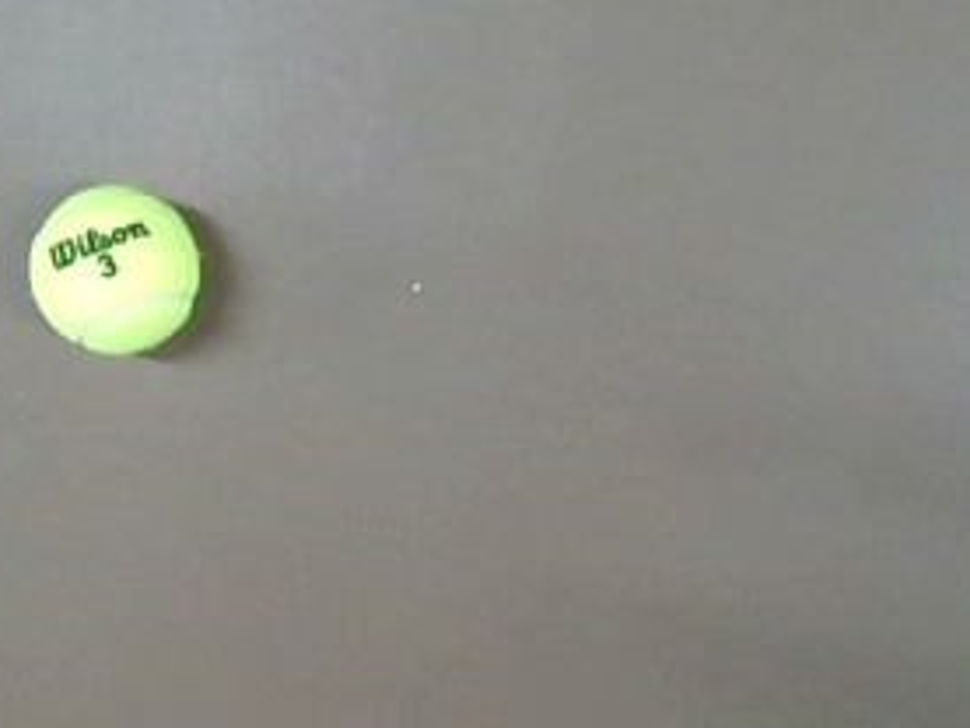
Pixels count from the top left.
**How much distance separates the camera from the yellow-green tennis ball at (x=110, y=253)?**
53.1 cm.

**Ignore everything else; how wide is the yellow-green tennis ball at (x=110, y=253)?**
6.7 cm.

